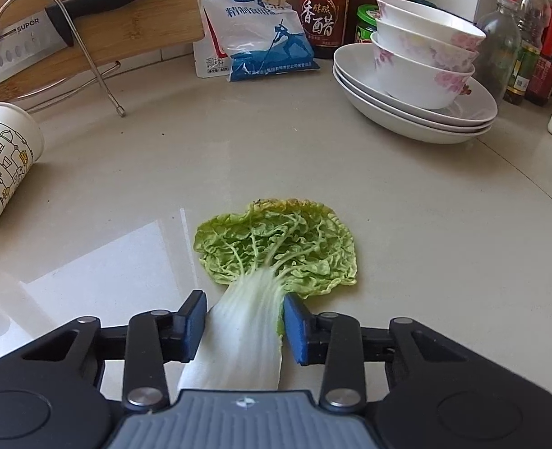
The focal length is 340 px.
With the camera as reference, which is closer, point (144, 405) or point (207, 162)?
point (144, 405)

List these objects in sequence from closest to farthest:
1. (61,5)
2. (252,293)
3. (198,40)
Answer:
(252,293)
(61,5)
(198,40)

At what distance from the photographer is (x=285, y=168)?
25.4 cm

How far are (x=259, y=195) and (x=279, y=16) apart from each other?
0.27 meters

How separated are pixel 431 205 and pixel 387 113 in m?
0.09

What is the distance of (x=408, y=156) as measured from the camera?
0.28m

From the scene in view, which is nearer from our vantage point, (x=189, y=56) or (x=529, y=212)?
(x=529, y=212)

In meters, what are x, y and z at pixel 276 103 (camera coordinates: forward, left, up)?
(0.325, -0.002, 0.122)

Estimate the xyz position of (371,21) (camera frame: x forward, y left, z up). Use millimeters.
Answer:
(357, -127, 254)

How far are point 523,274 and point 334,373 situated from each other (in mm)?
221

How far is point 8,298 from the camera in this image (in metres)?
0.16

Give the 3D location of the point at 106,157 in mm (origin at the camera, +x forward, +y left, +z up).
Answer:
(252, 141, 57)

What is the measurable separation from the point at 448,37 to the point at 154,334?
292 millimetres

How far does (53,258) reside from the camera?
7.15 inches

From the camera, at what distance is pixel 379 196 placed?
24.1 centimetres

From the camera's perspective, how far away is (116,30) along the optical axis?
263mm

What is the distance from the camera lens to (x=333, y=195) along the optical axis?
23.8cm

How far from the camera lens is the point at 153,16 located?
0.28 metres

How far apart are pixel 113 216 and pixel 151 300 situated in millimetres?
74

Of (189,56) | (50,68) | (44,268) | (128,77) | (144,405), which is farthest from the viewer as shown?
(189,56)

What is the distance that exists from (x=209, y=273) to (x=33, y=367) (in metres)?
0.12

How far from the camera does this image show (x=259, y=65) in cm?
35.1

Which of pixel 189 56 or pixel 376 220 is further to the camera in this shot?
pixel 189 56
